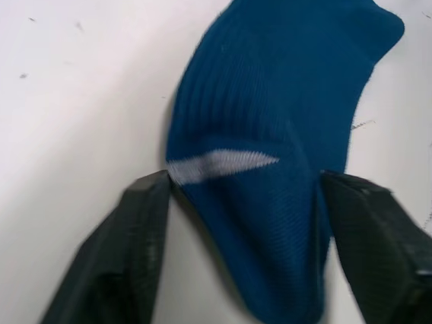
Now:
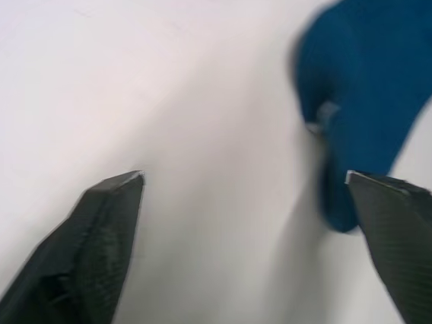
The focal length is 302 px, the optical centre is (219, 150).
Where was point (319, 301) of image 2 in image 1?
out of view
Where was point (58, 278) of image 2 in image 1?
on the gripper
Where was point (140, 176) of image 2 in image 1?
on the gripper
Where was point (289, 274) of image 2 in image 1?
out of view
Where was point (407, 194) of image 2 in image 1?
on the gripper
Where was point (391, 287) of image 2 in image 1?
on the gripper
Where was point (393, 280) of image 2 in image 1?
on the gripper
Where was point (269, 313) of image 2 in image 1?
out of view
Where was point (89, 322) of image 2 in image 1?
on the gripper
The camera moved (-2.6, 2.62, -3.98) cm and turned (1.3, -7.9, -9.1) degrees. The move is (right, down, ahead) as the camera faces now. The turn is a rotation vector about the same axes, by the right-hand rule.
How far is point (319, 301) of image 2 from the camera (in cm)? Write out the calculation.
In image 1: out of view, so can't triangulate
Estimated depth: about 10.4 cm
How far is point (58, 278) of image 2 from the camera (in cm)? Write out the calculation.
In image 1: it moves with the camera, so can't triangulate
Estimated depth: about 5.6 cm
